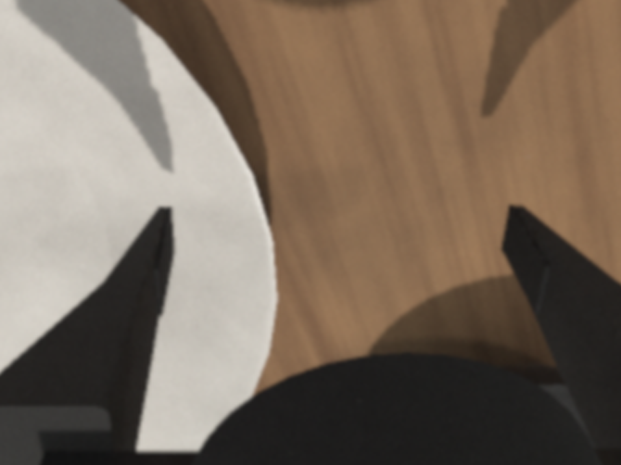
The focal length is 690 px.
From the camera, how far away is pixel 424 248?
0.230 meters

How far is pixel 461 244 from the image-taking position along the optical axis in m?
0.230

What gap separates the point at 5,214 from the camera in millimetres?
208

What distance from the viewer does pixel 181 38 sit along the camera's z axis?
18.2 cm

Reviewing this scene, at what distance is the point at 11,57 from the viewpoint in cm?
17.3

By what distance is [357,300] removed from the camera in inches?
9.52
